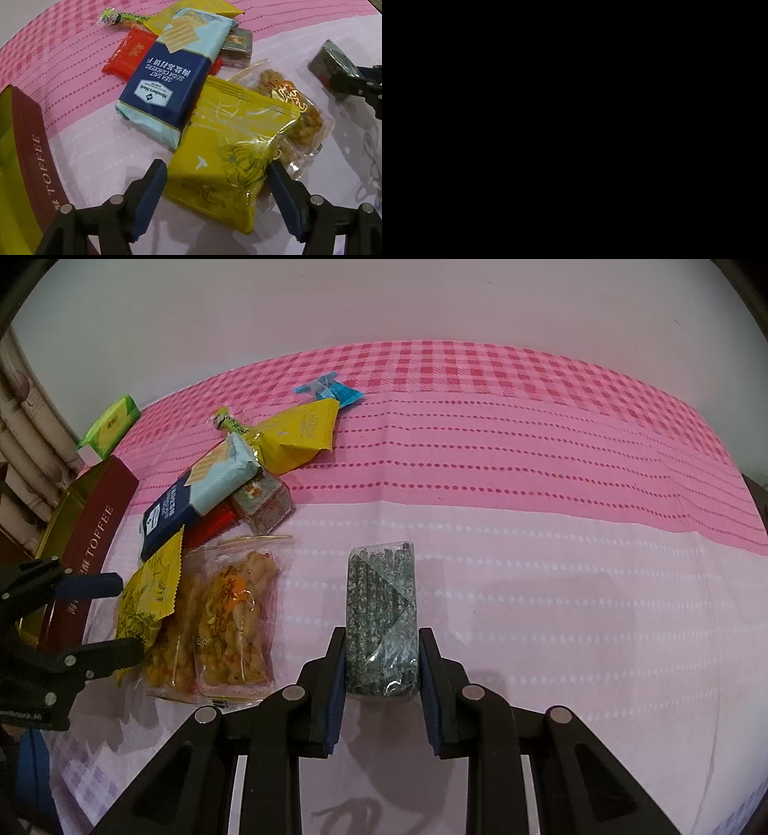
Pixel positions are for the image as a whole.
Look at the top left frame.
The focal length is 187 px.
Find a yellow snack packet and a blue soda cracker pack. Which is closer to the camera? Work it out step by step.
Yellow snack packet: pixel (226, 154), depth ≈ 11.5 cm
Blue soda cracker pack: pixel (171, 72), depth ≈ 13.7 cm
Depths: 11.5 < 13.7
Answer: yellow snack packet
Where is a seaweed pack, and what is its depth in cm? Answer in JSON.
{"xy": [329, 56], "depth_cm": 15.9}
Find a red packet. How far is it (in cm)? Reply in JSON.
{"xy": [128, 54], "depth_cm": 16.3}
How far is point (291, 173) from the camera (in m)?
0.129
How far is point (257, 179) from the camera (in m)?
0.108
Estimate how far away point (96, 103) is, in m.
0.153
